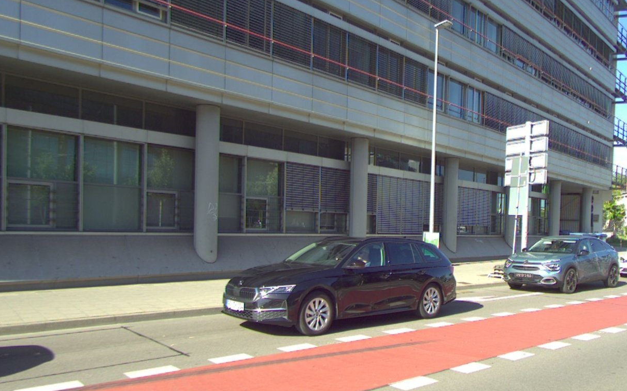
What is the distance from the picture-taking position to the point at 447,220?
850 inches

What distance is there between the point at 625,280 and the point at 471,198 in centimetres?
827

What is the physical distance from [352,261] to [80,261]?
6.44 m

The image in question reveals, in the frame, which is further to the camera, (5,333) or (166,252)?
(166,252)

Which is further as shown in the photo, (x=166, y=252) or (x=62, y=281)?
(x=166, y=252)

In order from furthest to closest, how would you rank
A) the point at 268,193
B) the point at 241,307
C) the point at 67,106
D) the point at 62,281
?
the point at 268,193
the point at 67,106
the point at 62,281
the point at 241,307

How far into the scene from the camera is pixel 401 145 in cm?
1971

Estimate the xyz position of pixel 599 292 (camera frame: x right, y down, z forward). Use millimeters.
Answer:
(7453, 2435, 12983)

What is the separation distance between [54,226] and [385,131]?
1061 cm

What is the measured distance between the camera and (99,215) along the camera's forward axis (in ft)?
40.3

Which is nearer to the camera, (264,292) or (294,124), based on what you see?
(264,292)

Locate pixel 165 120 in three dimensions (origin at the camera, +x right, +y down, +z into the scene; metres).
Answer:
(-3.77, -1.82, 13.45)

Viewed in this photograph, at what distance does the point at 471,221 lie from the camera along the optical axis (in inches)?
934

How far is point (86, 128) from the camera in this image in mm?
11913

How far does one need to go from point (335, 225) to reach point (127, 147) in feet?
24.2

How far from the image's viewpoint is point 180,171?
14009 mm

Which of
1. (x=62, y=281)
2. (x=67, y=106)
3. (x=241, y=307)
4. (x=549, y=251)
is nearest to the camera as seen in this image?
(x=241, y=307)

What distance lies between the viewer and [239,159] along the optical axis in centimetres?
1520

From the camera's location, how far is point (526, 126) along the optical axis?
18893 mm

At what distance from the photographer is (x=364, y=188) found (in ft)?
57.3

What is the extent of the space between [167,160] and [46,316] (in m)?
6.34

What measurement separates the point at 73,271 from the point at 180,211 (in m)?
3.38

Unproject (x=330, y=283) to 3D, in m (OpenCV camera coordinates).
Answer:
(0.25, 1.25, 7.55)
